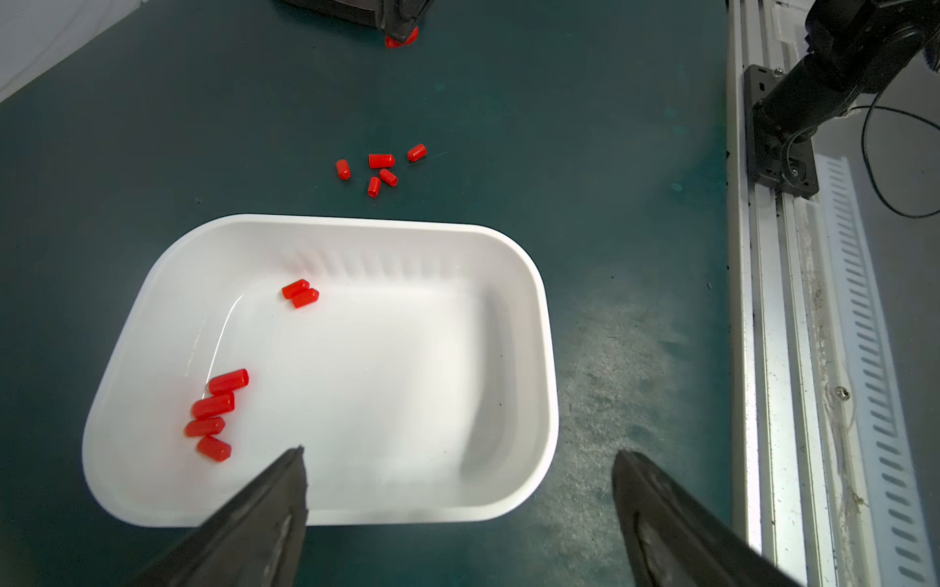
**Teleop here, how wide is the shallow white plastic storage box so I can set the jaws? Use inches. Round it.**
Maybe 6 in.

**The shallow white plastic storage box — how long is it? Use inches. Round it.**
Approximately 10 in.

